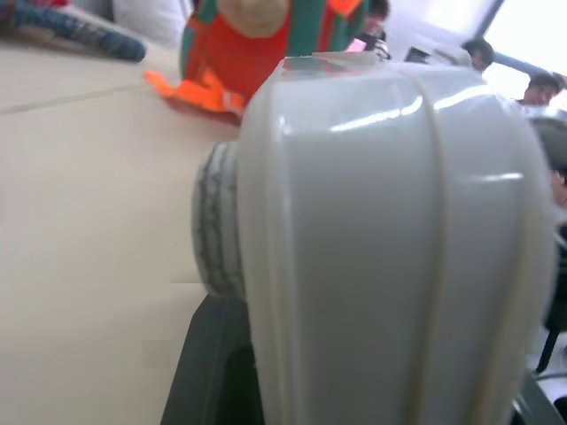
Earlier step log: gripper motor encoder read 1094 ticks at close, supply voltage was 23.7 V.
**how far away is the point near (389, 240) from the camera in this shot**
About 5.1 cm from the camera.

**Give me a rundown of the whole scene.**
A large, glossy whitish-grey part with a ribbed round knob on its side fills much of the view, close to the camera. Behind it is a pale surface with a red, green and orange object near the top and a dark blue patterned item at the upper left. A few people are visible in the background at the upper right.

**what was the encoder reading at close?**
1094 ticks

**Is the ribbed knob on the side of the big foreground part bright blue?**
No, the ribbed knob is whitish-grey.

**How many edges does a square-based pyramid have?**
8 edges

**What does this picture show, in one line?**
A close-up of a glossy whitish-grey part over a pale surface, with a colourful red and green object behind it and people in the background.

